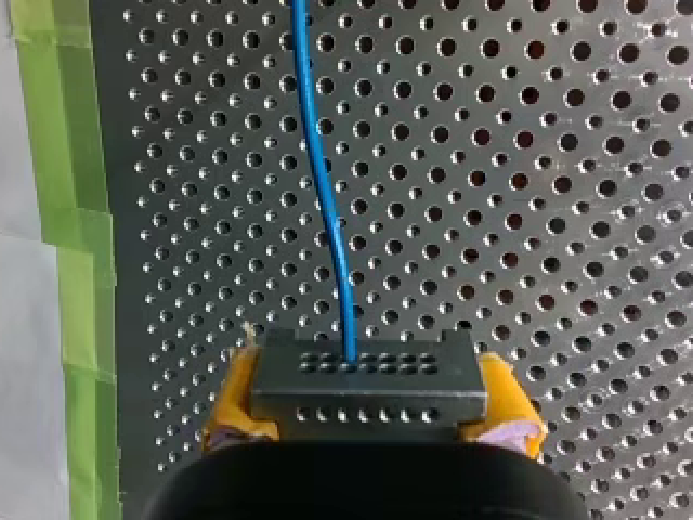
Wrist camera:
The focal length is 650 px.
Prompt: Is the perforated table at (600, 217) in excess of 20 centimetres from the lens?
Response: Yep.

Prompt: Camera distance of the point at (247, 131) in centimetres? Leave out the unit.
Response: 35.3

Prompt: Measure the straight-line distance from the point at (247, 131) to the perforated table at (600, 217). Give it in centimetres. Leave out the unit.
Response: 18.6

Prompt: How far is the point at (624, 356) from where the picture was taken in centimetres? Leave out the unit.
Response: 32.7

